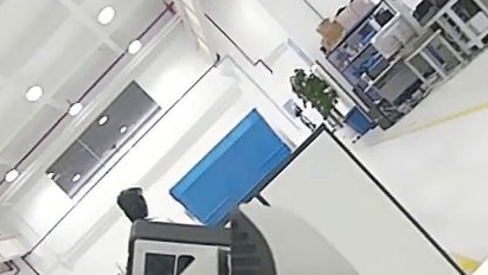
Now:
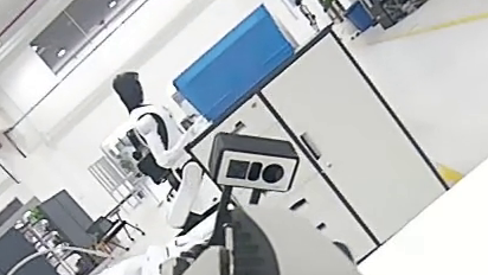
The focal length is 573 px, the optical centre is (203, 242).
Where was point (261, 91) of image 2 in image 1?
[260, 193]
